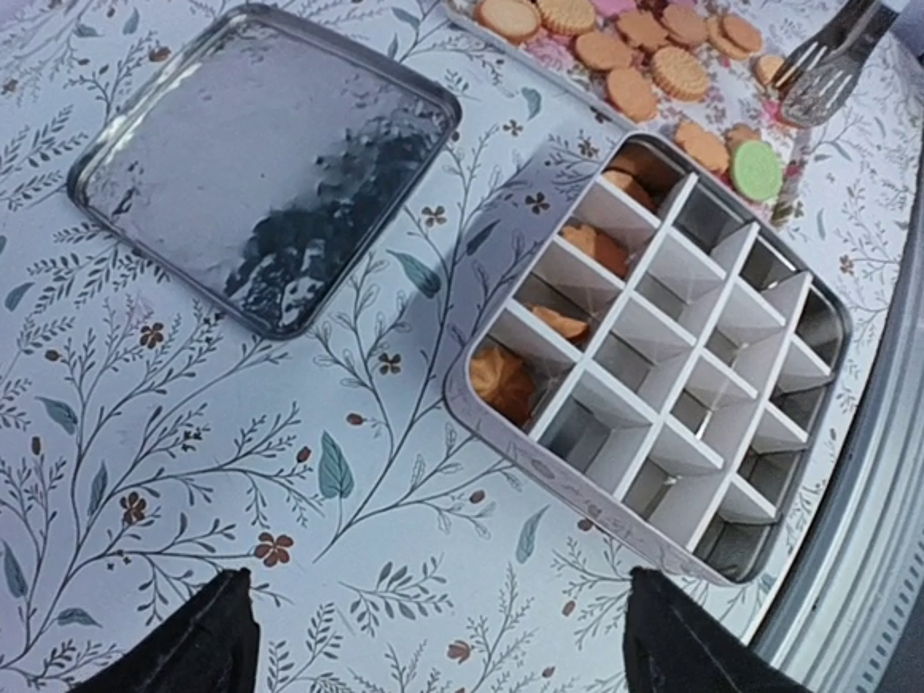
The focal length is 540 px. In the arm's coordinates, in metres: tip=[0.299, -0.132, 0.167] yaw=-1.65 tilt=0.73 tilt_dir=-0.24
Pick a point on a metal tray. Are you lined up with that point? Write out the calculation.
Metal tray: at (255, 169)
Going straight down, the gripper lands at: (394, 526)
Gap right in the picture ≈ -0.084 m
Gap up in the picture ≈ 0.190 m
Picture right, in the arm's axes = (cos(yaw), sin(yaw)) = (cos(-1.65), sin(-1.65)) = (-0.079, -0.997)
Picture up, in the arm's axes = (-sin(yaw), cos(yaw)) = (0.997, -0.079)
Move = gap right × picture right + gap up × picture up = -0.084 × (-0.079, -0.997) + 0.190 × (0.997, -0.079) = (0.196, 0.069) m
New position = tip + move = (0.299, -0.132) + (0.196, 0.069) = (0.495, -0.063) m
Distance to move = √(0.196² + 0.069²) = 0.208 m
Lined up (within 0.02 m)? 0.208 ≥ 0.02, so no
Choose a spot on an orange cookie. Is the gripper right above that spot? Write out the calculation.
Orange cookie: at (504, 13)
Going straight down, the gripper lands at: (394, 526)
Gap right in the picture ≈ 0.064 m
Gap up in the picture ≈ 0.319 m
Picture right, in the arm's axes = (cos(yaw), sin(yaw)) = (cos(-1.65), sin(-1.65)) = (-0.079, -0.997)
Picture up, in the arm's axes = (-sin(yaw), cos(yaw)) = (0.997, -0.079)
Move = gap right × picture right + gap up × picture up = 0.064 × (-0.079, -0.997) + 0.319 × (0.997, -0.079) = (0.313, -0.089) m
New position = tip + move = (0.299, -0.132) + (0.313, -0.089) = (0.612, -0.221) m
Distance to move = √(0.313² + (-0.089)²) = 0.325 m
Lined up (within 0.02 m)? 0.325 ≥ 0.02, so no
